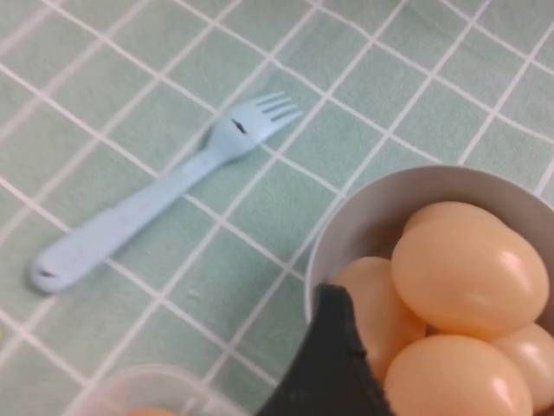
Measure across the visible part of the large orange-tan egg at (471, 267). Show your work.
Actual size ≈ 4.4 cm
Opposite edges: (460, 334), (479, 219)
Size in pixels = √((479 - 460)² + (334 - 219)²) = 117 px
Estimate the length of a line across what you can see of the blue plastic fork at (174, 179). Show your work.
Actual size ≈ 16.0 cm
Opposite edges: (34, 283), (286, 97)
Size in pixels = √((286 - 34)² + (283 - 97)²) = 313 px
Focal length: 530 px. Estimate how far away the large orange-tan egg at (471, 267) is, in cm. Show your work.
Distance from the camera = focal length × actual size / size in pixels = 530 × 4.4 / 117 = 19.9 cm
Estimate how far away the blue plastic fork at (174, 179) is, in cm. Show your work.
Distance from the camera = focal length × actual size / size in pixels = 530 × 16.0 / 313 = 27.1 cm
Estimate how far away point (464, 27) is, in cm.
32.1
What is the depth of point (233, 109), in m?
0.279
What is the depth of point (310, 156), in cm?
28.3
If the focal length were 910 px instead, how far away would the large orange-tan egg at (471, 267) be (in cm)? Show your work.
Distance from the camera = focal length × actual size / size in pixels = 910 × 4.4 / 117 = 34.2 cm
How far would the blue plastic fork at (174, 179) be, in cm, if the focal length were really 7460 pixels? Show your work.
Distance from the camera = focal length × actual size / size in pixels = 7460 × 16.0 / 313 = 381.3 cm
